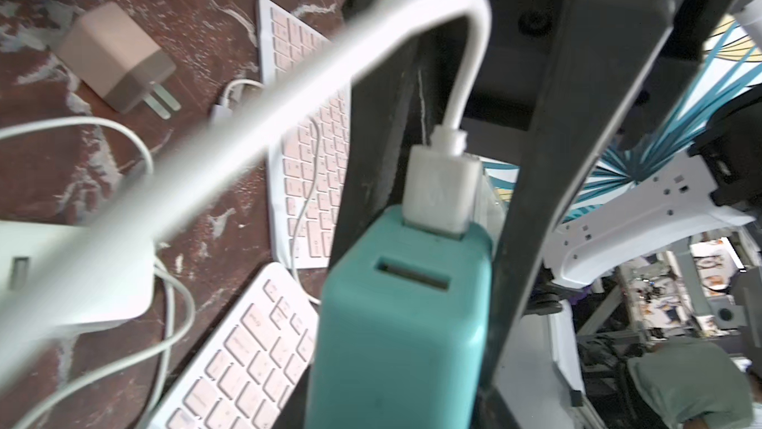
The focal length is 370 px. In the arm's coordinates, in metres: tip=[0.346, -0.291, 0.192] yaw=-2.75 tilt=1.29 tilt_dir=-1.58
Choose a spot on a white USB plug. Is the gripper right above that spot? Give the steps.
White USB plug: at (437, 190)
Where the gripper would land: (99, 410)
Offset right in the image ≈ -0.028 m (as if seen from straight overhead; perspective puts the point's pixel right of the landing spot)
Offset up in the image ≈ 0.027 m
Image right, in the arm's axes = (cos(yaw), sin(yaw)) = (cos(-2.75), sin(-2.75)) = (-0.924, -0.382)
Image up, in the arm's axes = (-sin(yaw), cos(yaw)) = (0.382, -0.924)
Move = offset right × image right + offset up × image up = -0.028 × (-0.924, -0.382) + 0.027 × (0.382, -0.924) = (0.036, -0.014) m
Target = tip + move = (0.346, -0.291) + (0.036, -0.014) = (0.382, -0.305) m
Distance to move = √(0.036² + (-0.014)²) = 0.039 m
Lined up (within 0.02 m)? 0.039 ≥ 0.02, so no
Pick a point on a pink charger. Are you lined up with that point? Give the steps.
Pink charger: at (116, 57)
Where the gripper would land: (99, 410)
Offset right in the image ≈ -0.067 m (as if seen from straight overhead; perspective puts the point's pixel right of the landing spot)
Offset up in the image ≈ 0.146 m
Image right, in the arm's axes = (cos(yaw), sin(yaw)) = (cos(-2.75), sin(-2.75)) = (-0.924, -0.382)
Image up, in the arm's axes = (-sin(yaw), cos(yaw)) = (0.382, -0.924)
Move = offset right × image right + offset up × image up = -0.067 × (-0.924, -0.382) + 0.146 × (0.382, -0.924) = (0.118, -0.109) m
Target = tip + move = (0.346, -0.291) + (0.118, -0.109) = (0.464, -0.400) m
Distance to move = √(0.118² + (-0.109)²) = 0.161 m
Lined up (within 0.02 m)? 0.161 ≥ 0.02, so no
